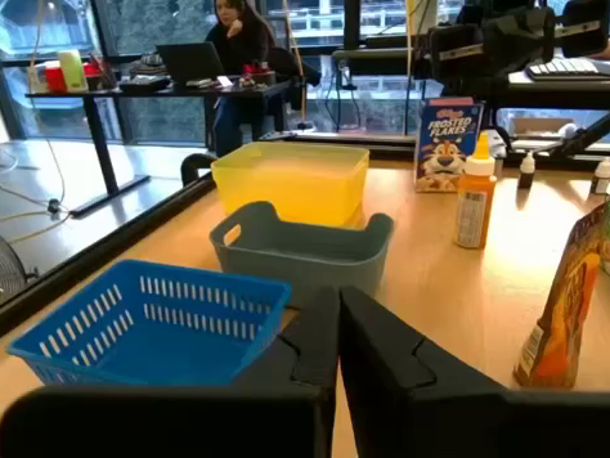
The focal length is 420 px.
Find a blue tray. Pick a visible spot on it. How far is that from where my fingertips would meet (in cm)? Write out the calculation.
Where the fingertips would meet: pixel (334, 303), depth ≈ 11.0 cm
Blue tray: pixel (165, 324), depth ≈ 35.0 cm
Ahead = object depth − fingertip depth = 35.0 − 11.0 = 24.0 cm
Right of the fingertips ≈ -12.0 cm
Down from the fingertips ≈ 6.0 cm
Total distance = √(ahead² + right² + down²) = √(24.0² + (-12.0)² + 6.0²) = 27.5 cm
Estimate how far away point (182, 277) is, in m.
0.328
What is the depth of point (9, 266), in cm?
146.4
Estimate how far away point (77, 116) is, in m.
4.057
